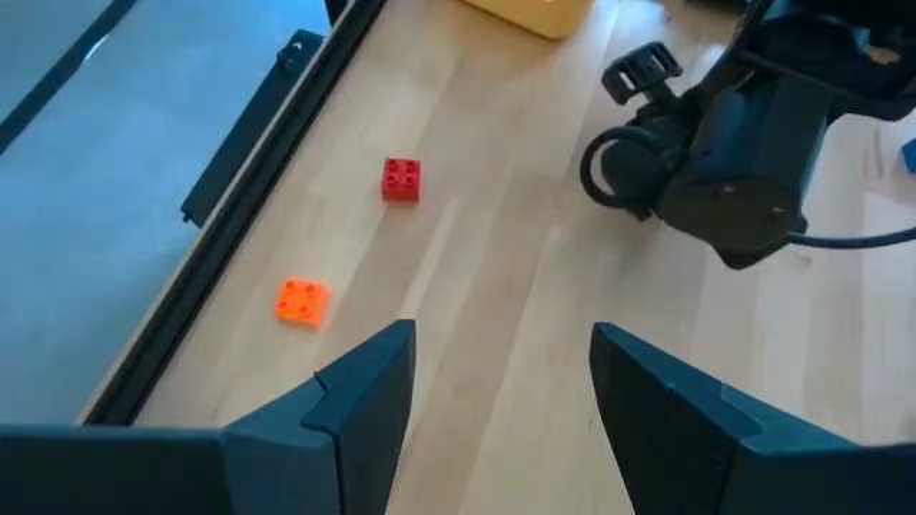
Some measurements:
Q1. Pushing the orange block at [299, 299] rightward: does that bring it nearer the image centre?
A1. yes

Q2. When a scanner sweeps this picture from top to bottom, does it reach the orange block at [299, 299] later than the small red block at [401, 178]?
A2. yes

